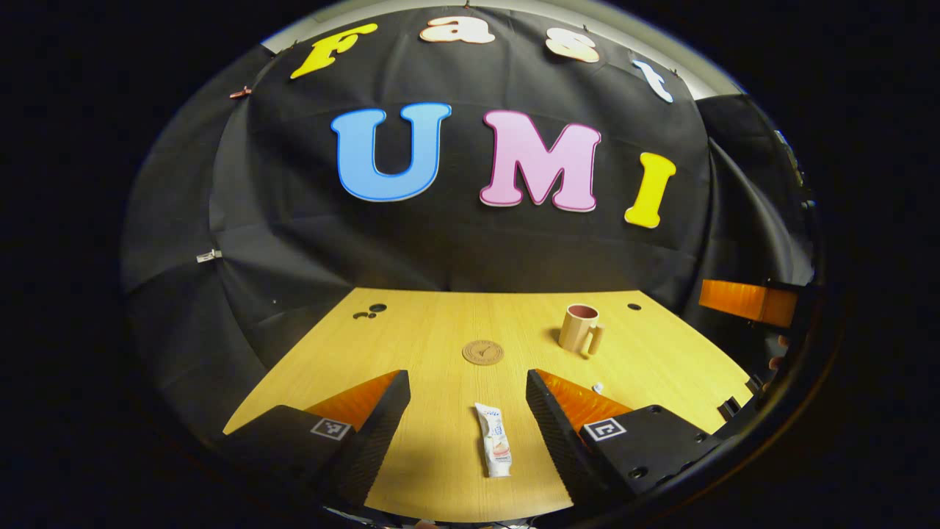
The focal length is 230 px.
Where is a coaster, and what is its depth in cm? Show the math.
Position in the image: (482, 352)
Opposite edges: (461, 352), (504, 352)
Apparent size = 504 - 461 = 43 px
Physical size ≈ 9.1 cm
Depth = focal length × physical size / apparent size = 230 × 9.1 / 43 = 48.7 cm
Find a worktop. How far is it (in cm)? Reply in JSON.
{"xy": [440, 322], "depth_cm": 58.1}
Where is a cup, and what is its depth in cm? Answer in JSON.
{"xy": [579, 329], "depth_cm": 45.6}
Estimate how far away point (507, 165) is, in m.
0.571
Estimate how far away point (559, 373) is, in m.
0.404
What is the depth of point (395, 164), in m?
0.546
